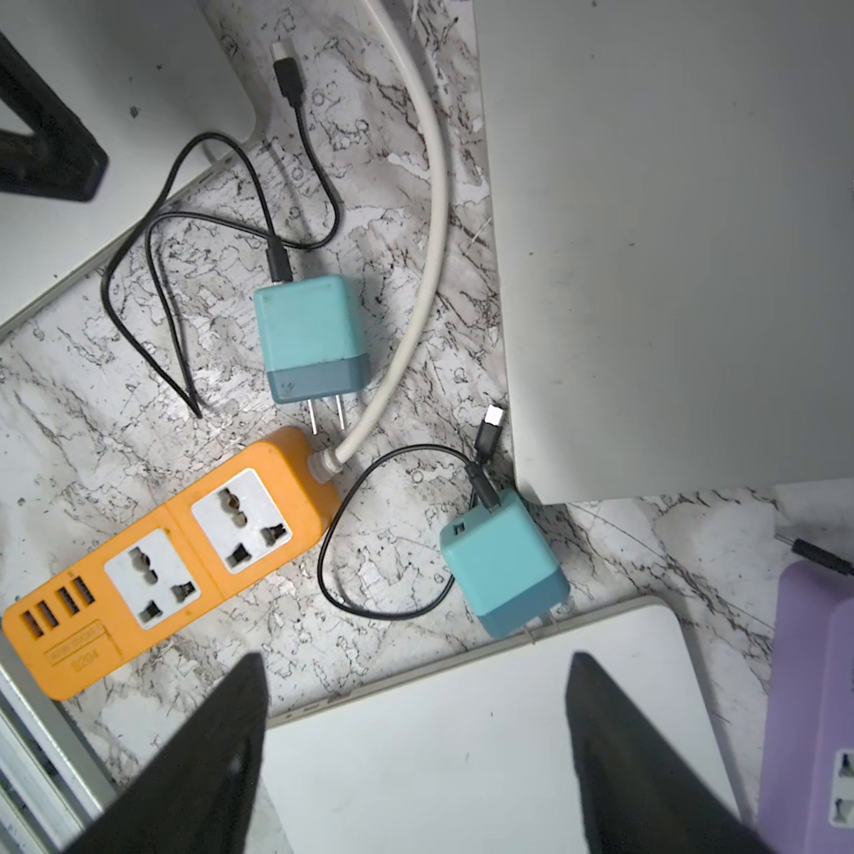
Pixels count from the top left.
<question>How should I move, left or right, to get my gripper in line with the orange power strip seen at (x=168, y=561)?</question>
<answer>left</answer>
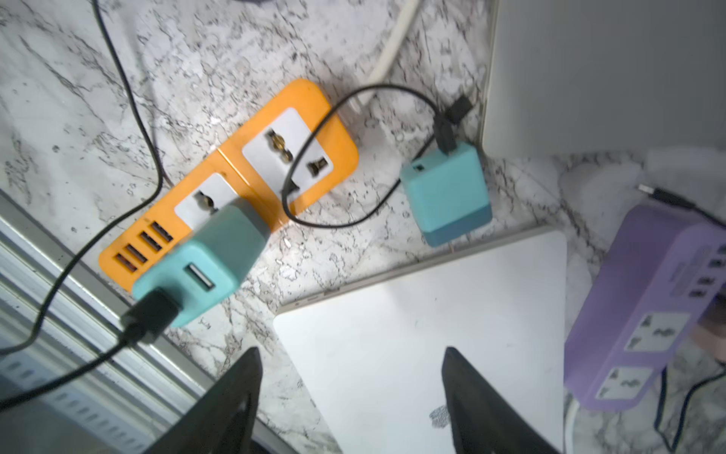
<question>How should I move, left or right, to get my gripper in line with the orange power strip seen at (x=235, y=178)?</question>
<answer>left</answer>
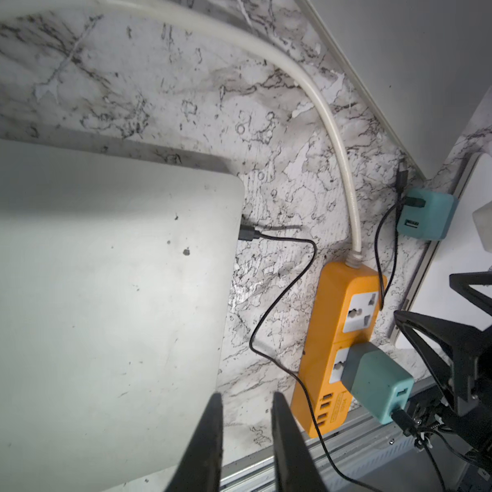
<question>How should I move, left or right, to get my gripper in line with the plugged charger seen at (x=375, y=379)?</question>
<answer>right</answer>
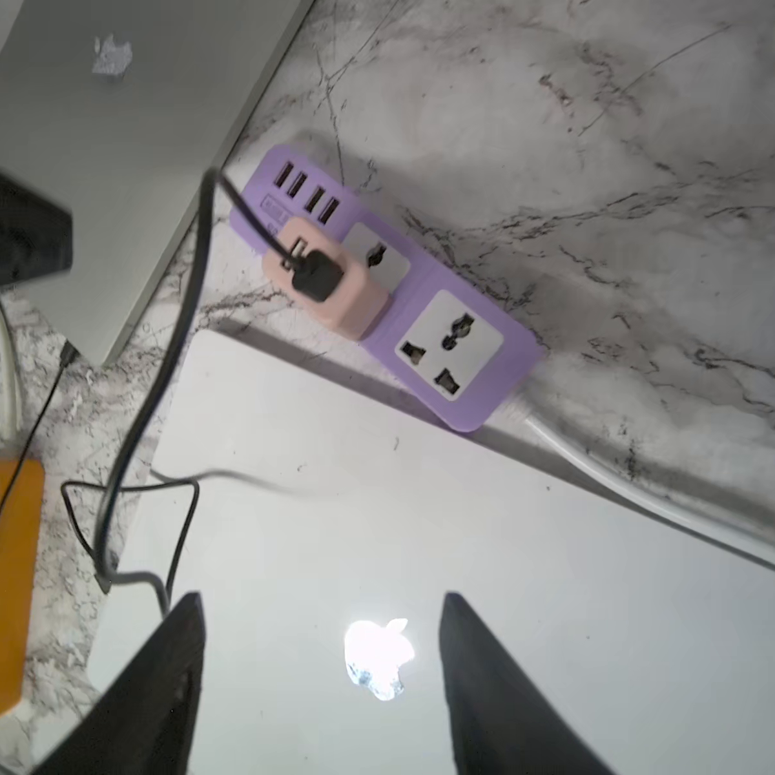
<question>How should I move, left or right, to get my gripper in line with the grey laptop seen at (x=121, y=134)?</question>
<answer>left</answer>
